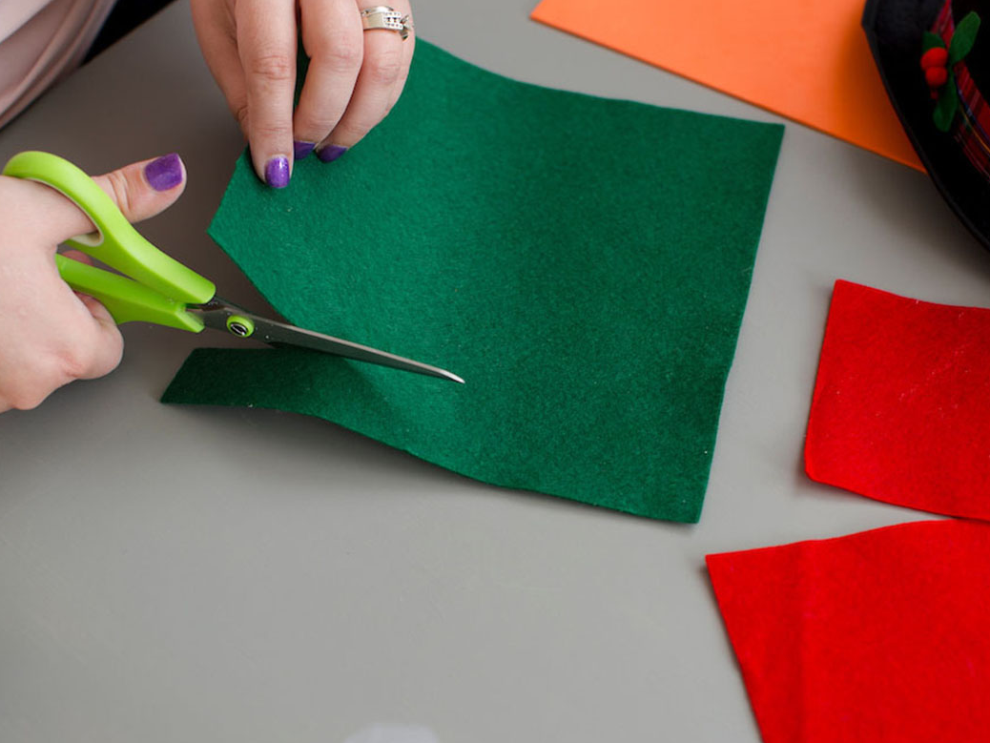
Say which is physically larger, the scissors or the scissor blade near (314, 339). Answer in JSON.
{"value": "scissors"}
